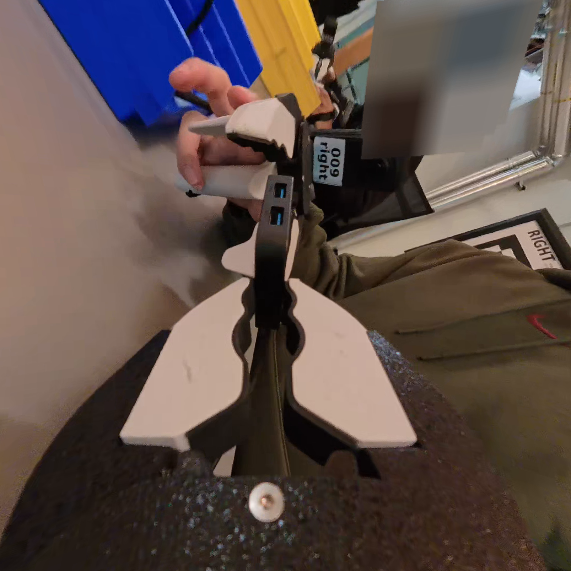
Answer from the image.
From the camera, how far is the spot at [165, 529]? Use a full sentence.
The range from the camera to the spot at [165, 529] is 42 mm.
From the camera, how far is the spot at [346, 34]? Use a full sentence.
The range from the camera to the spot at [346, 34] is 3994 mm.
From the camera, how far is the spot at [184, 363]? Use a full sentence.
The range from the camera to the spot at [184, 363] is 78 mm.
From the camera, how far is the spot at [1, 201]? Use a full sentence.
The range from the camera to the spot at [1, 201] is 169 mm.
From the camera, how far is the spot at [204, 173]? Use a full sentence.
The range from the camera to the spot at [204, 173] is 246 mm.
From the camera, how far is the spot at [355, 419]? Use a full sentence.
The range from the camera to the spot at [355, 419] is 66 mm.
